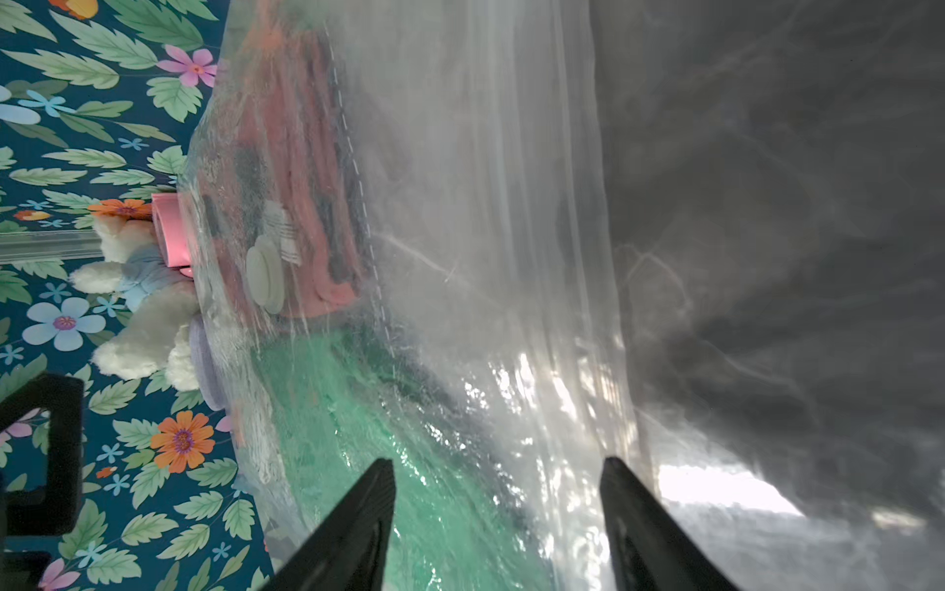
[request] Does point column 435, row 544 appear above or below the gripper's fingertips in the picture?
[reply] below
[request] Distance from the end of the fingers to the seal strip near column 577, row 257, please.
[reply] 7.3 centimetres
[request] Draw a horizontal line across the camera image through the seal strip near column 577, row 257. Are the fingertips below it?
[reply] yes
